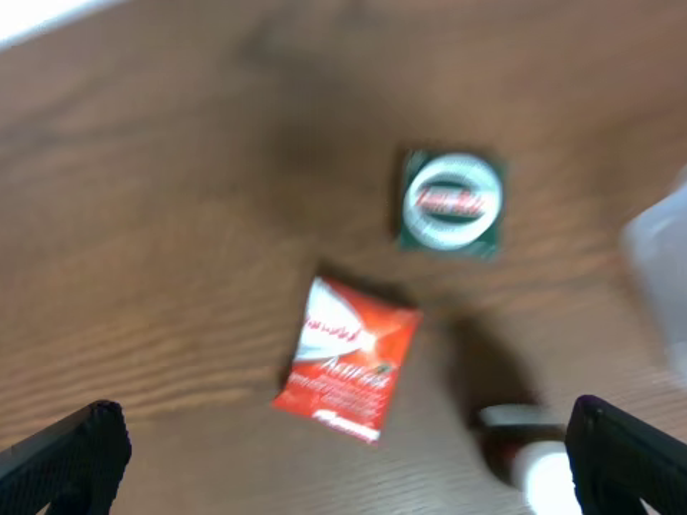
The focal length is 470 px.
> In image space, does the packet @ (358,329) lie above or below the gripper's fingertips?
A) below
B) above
B) above
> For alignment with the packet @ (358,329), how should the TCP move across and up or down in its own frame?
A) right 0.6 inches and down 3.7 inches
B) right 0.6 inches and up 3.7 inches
A) right 0.6 inches and down 3.7 inches
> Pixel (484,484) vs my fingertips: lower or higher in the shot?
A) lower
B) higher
A) lower
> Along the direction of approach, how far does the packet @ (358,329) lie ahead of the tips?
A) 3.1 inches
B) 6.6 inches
B) 6.6 inches
